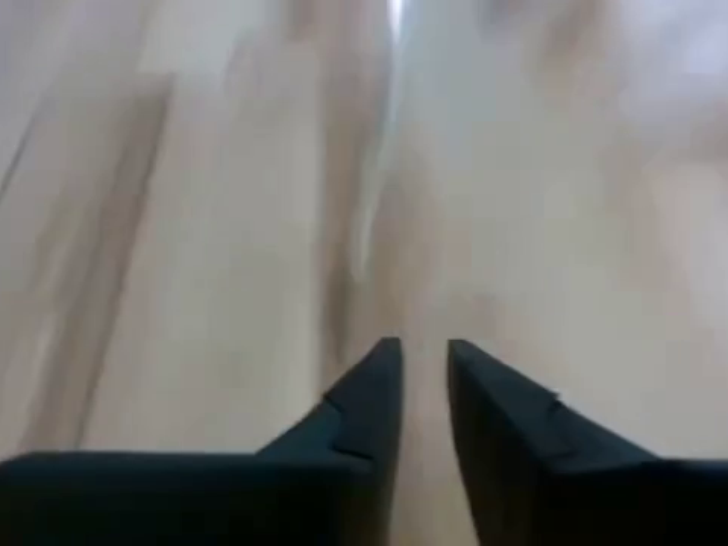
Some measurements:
Q1. Is it the spot at (x=395, y=270) or the spot at (x=294, y=446) that's closer to the camera?
A1. spot at (x=294, y=446)

Q2. Is it the spot at (x=184, y=420) or the spot at (x=643, y=169) that's closer to the camera?
A2. spot at (x=184, y=420)

Q3. Is it the spot at (x=141, y=241) or the spot at (x=655, y=423) that's closer to the camera?
A3. spot at (x=655, y=423)

Q4. how far away is the spot at (x=307, y=75) from the camera in this shot
(Unit: mm)
A4. 248

Q5. Say how far the spot at (x=395, y=270) is from the spot at (x=307, y=75). (Unit: mm)
A5. 123

Q6. Please compute the straight-line distance between the spot at (x=184, y=420) and the spot at (x=141, y=241). (Unit: mm)
A6. 75

Q7. Please estimate how far the spot at (x=294, y=446) lies from the spot at (x=655, y=423). (Unit: mm)
A7. 145

